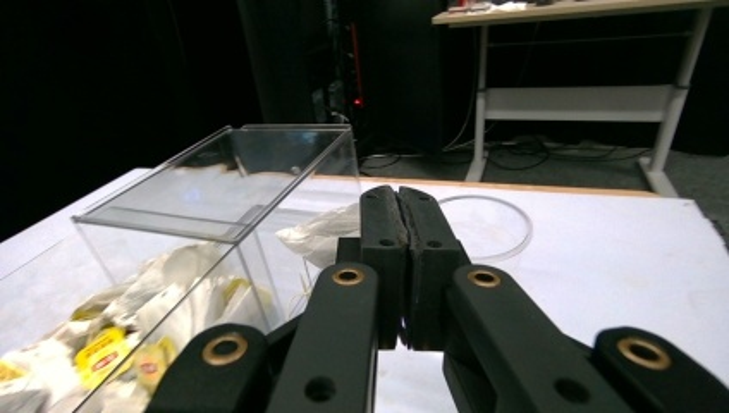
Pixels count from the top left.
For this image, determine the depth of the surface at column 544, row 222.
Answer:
Somewhere near 378 millimeters.
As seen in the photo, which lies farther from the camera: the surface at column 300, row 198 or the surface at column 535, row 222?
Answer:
Farther: the surface at column 535, row 222
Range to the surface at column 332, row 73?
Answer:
The surface at column 332, row 73 sits about 1952 millimeters away.
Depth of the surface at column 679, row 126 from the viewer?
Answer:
About 1731 millimeters.
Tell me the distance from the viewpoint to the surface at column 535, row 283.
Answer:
I'd say 310 millimeters.
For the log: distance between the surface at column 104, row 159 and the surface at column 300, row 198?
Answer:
Close to 1212 millimeters.
